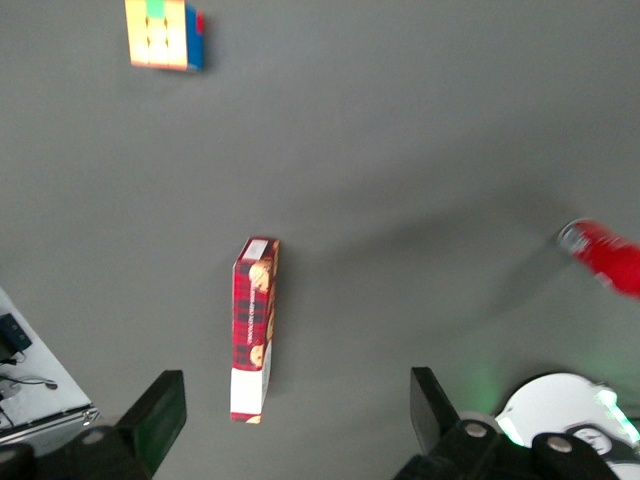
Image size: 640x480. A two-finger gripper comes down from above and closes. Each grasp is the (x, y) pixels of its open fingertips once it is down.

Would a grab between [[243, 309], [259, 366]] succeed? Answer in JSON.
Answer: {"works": false, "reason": "too_narrow"}

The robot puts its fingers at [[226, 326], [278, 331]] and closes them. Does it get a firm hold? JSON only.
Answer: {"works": true}

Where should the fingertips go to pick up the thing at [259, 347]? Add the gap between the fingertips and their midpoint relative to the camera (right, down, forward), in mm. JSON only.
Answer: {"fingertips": [[229, 332], [274, 336]], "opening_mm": 58, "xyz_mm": [-91, 115, 497]}

